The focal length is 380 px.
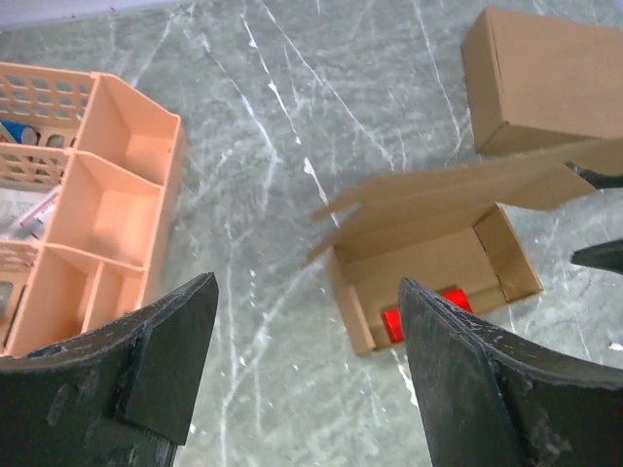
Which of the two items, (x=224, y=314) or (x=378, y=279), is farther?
(x=378, y=279)

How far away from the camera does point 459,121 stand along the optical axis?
0.48 m

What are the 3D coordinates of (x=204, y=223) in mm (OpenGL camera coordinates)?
(-108, 13, -389)

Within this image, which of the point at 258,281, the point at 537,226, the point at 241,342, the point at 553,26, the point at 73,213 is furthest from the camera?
the point at 553,26

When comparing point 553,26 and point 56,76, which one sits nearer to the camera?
point 56,76

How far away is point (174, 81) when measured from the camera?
45.0 centimetres

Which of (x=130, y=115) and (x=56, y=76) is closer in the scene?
(x=56, y=76)

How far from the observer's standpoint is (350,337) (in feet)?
1.18

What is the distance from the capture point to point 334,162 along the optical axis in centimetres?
43.5

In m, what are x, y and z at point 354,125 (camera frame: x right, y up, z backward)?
(0.053, 0.132, -0.458)

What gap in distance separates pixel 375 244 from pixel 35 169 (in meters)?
0.32

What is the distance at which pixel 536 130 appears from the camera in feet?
1.37

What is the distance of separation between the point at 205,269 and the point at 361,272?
15.5cm

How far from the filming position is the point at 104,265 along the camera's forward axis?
0.31 meters

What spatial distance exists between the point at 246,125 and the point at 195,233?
0.14 metres

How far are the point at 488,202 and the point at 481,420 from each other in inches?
12.25

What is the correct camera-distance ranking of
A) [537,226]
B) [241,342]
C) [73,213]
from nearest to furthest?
[73,213] → [241,342] → [537,226]

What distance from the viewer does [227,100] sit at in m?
0.45

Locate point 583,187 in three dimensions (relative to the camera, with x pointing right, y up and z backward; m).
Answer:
(0.232, 0.041, -0.320)

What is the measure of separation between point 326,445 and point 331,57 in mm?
446

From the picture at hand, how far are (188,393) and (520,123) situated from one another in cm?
43.0

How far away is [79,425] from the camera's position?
70 millimetres

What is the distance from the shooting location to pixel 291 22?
509 millimetres
